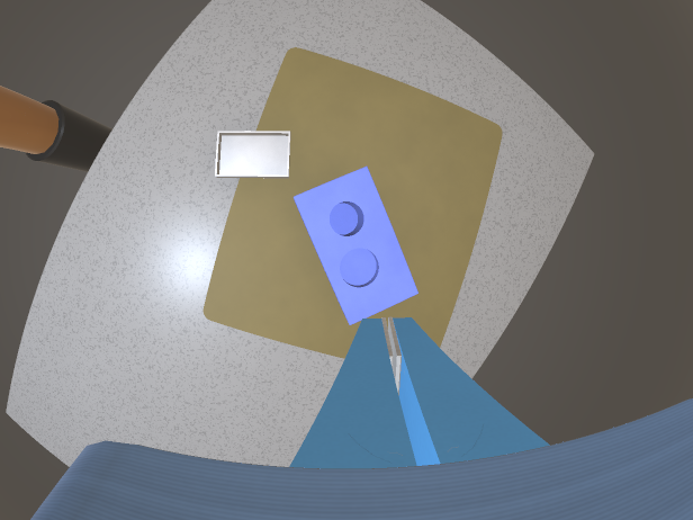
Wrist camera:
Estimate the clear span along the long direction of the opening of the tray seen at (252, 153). 85 mm
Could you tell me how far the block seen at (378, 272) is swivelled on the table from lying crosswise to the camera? 67°
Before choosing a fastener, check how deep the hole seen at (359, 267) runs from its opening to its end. 12 mm
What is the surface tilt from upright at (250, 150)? 90°
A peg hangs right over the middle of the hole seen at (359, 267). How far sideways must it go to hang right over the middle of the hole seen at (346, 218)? 54 mm
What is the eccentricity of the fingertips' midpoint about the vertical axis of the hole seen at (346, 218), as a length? 44 mm
